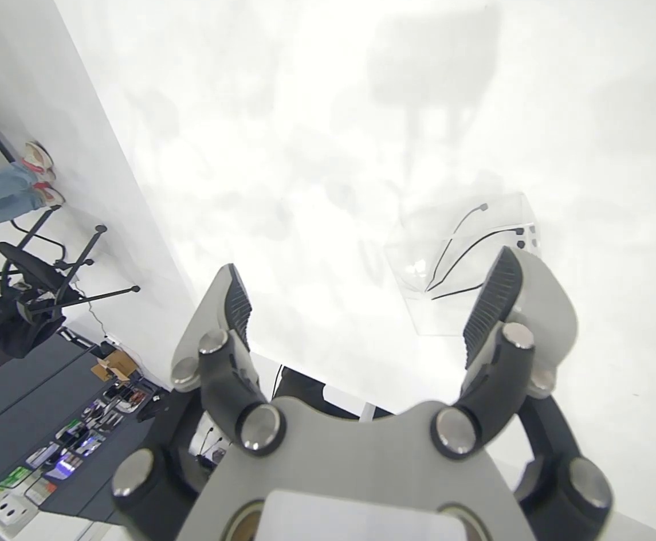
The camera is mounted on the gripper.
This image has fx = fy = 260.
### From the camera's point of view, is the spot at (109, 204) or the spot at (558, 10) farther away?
spot at (109, 204)

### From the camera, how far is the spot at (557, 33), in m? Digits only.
0.099

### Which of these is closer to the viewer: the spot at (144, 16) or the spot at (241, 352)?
spot at (241, 352)

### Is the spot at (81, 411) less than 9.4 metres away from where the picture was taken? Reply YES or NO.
YES

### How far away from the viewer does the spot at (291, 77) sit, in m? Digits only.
0.171

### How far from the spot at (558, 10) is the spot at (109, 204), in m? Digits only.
2.272

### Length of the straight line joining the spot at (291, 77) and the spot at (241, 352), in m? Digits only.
0.181

